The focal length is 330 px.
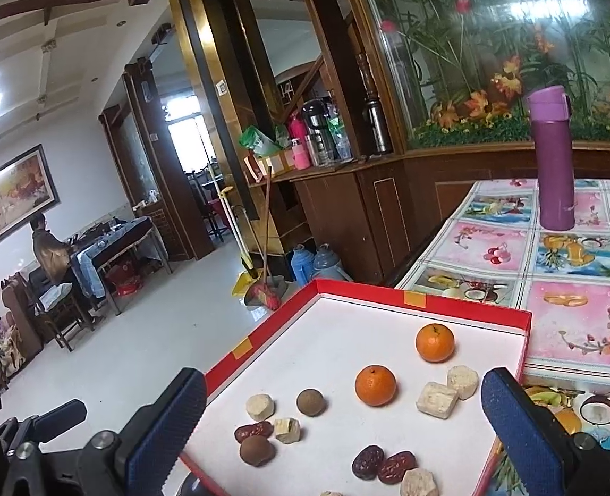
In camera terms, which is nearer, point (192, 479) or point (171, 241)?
point (192, 479)

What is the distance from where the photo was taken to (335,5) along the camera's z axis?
1447 mm

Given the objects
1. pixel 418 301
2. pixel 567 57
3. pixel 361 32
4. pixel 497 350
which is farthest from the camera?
pixel 361 32

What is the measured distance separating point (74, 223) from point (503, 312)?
508.3 centimetres

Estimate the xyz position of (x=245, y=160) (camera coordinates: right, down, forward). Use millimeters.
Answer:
(-391, -568, 2061)

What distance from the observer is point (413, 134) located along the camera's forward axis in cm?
147.6

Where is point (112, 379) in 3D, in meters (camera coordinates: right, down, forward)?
(-1.419, 0.893, 1.922)

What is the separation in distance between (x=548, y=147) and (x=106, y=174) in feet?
17.19

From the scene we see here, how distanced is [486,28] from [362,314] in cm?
137.2

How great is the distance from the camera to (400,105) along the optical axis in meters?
1.44

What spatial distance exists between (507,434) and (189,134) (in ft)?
17.66

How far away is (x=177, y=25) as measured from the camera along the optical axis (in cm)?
197.0

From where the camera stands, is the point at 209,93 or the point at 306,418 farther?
the point at 209,93

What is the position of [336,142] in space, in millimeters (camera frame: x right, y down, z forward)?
(168, -600, 1783)

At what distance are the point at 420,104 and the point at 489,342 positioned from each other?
1.43m

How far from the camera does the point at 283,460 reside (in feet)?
0.71

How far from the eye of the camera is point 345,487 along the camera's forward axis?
18.3 centimetres

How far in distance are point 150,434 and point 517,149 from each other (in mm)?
1426

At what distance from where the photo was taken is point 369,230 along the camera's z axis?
163.6 cm

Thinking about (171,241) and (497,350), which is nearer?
(497,350)

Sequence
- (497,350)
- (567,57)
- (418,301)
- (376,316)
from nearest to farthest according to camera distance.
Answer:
(497,350), (418,301), (376,316), (567,57)

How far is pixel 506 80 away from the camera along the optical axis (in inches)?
40.30

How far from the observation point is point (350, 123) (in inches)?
62.59
